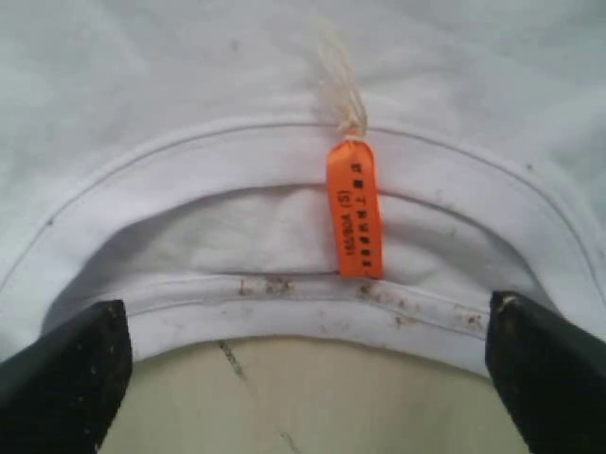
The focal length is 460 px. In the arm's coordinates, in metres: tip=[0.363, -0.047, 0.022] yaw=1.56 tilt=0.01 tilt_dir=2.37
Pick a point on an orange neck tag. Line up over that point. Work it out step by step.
Orange neck tag: at (353, 209)
Where the gripper would land: (305, 268)
Gap right in the picture ≈ 0.014 m
Gap up in the picture ≈ 0.023 m
Picture right, in the arm's axes = (cos(yaw), sin(yaw)) = (cos(1.56), sin(1.56)) = (0.011, 1.000)
Picture up, in the arm's axes = (-sin(yaw), cos(yaw)) = (-1.000, 0.011)
Move = gap right × picture right + gap up × picture up = 0.014 × (0.011, 1.000) + 0.023 × (-1.000, 0.011) = (-0.023, 0.014) m
New position = tip + move = (0.363, -0.047) + (-0.023, 0.014) = (0.340, -0.033) m
Length of the move = √((-0.023)² + 0.014²) = 0.027 m
Lined up to begin with (within 0.02 m)? 0.027 ≥ 0.02, so no
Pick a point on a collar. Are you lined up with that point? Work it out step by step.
Collar: at (284, 293)
Where the gripper would land: (305, 268)
Gap right in the picture ≈ -0.007 m
Gap up in the picture ≈ -0.011 m
Picture right, in the arm's axes = (cos(yaw), sin(yaw)) = (cos(1.56), sin(1.56)) = (0.011, 1.000)
Picture up, in the arm's axes = (-sin(yaw), cos(yaw)) = (-1.000, 0.011)
Move = gap right × picture right + gap up × picture up = -0.007 × (0.011, 1.000) + (-0.011) × (-1.000, 0.011) = (0.011, -0.007) m
New position = tip + move = (0.363, -0.047) + (0.011, -0.007) = (0.374, -0.054) m
Length of the move = √(0.011² + (-0.007)²) = 0.013 m
Lined up (within 0.02 m)? 0.013 < 0.02, so yes
